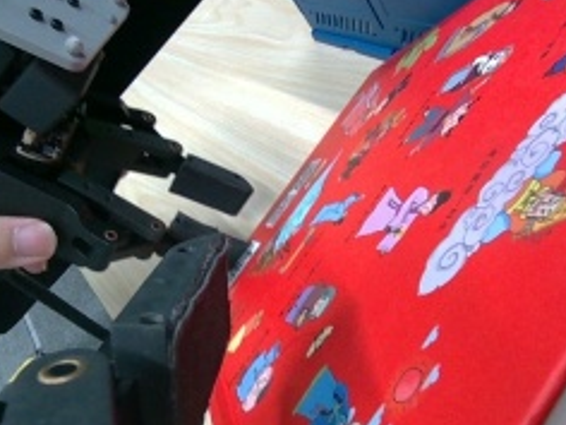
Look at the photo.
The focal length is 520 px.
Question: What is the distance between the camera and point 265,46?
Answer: around 41.2cm

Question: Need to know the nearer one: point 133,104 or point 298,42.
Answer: point 298,42

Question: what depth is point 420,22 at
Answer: around 26.6cm

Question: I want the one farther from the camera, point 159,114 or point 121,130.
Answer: point 159,114

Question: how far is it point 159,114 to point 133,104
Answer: around 5.0cm

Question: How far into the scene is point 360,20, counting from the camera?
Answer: around 30.6cm

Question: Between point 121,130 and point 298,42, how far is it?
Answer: around 17.1cm

